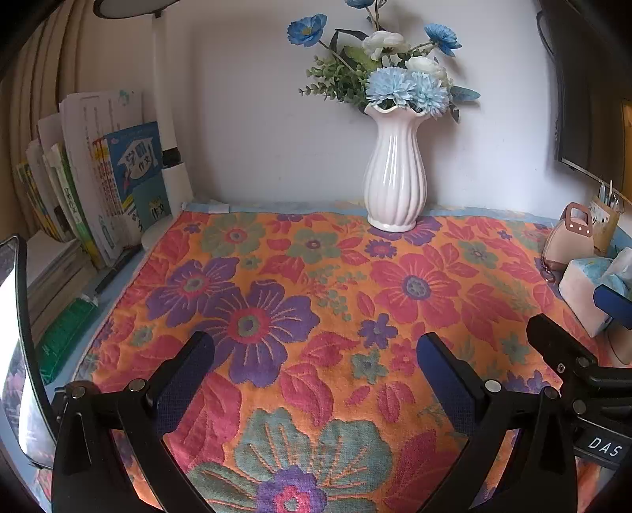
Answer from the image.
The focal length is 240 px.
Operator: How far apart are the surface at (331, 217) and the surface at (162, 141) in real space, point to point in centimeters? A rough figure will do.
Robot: Roughly 32 cm.
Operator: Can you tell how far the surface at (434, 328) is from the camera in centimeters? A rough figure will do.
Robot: Roughly 18 cm.
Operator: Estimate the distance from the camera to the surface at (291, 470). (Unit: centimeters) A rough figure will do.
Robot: Roughly 10 cm.
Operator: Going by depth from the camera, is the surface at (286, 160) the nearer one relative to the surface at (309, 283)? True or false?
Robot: False.
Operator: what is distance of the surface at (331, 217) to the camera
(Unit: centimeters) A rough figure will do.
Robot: Roughly 36 cm.
